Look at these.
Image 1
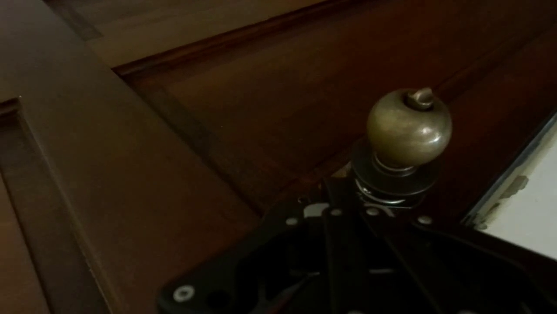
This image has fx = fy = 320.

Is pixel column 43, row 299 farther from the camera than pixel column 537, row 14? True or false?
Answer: False
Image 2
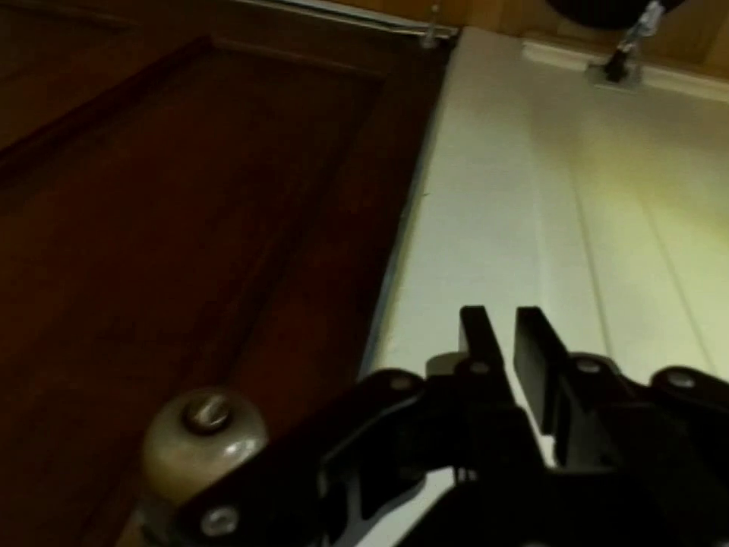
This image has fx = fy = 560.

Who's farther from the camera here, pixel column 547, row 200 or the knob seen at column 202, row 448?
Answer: pixel column 547, row 200
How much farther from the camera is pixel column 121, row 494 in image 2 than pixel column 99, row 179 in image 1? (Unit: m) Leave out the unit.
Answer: 0.061
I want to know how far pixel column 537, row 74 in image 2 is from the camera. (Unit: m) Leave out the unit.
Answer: 0.868
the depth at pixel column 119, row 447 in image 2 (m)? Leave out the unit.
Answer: 0.335
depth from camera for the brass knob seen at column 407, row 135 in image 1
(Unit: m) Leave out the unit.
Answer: 0.196
